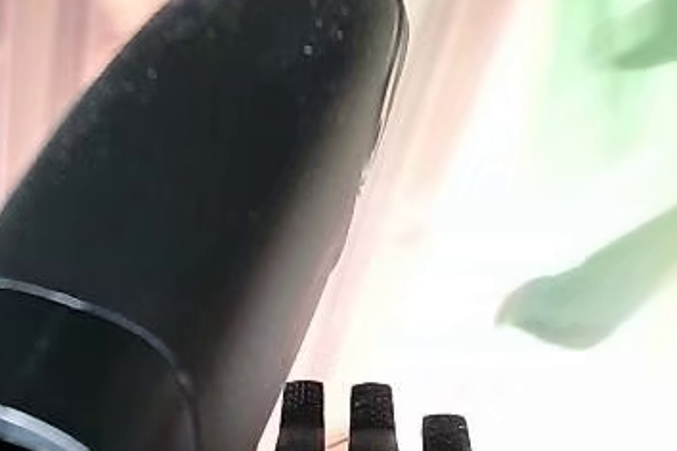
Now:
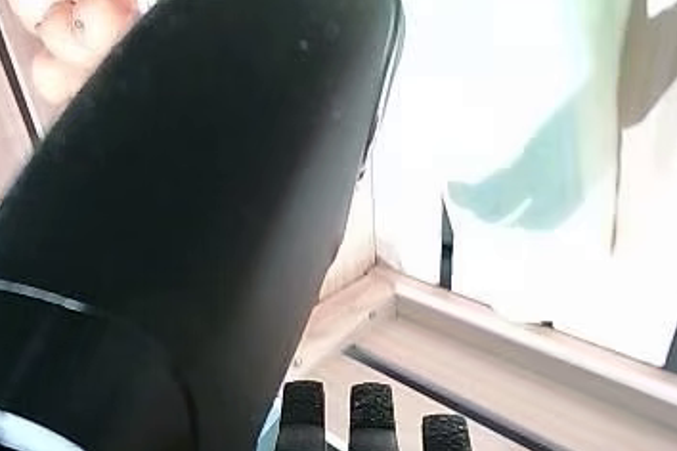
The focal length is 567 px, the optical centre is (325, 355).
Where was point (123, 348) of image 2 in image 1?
on the gripper
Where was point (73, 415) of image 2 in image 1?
on the gripper
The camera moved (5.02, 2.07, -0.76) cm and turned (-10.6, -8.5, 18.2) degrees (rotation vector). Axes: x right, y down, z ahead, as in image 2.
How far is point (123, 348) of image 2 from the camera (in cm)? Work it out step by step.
Match in image 1: it moves with the camera, so can't triangulate
Depth ≈ 5.4 cm
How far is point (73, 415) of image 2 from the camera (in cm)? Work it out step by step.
Match in image 1: it moves with the camera, so can't triangulate
Depth ≈ 5.0 cm
